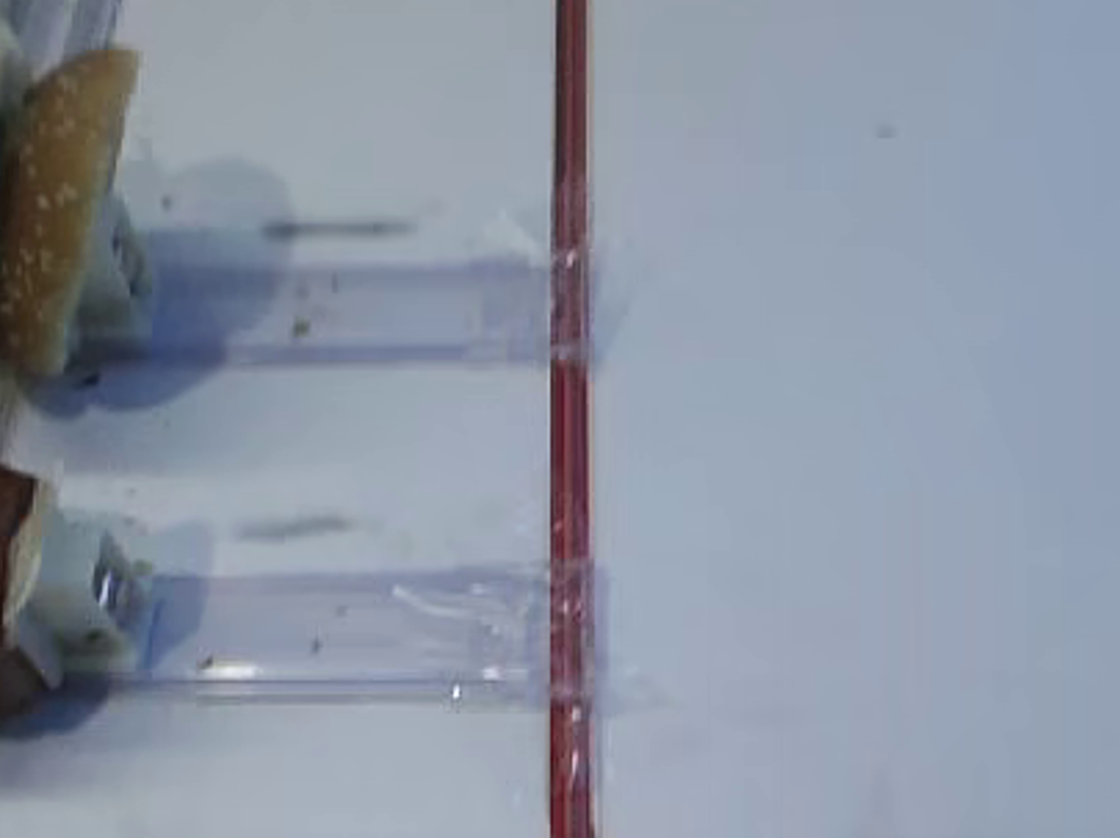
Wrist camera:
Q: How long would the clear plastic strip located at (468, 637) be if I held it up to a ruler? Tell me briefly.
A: Probably 10.5 cm.
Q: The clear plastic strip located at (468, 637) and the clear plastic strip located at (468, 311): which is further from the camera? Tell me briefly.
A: That's the clear plastic strip located at (468, 311).
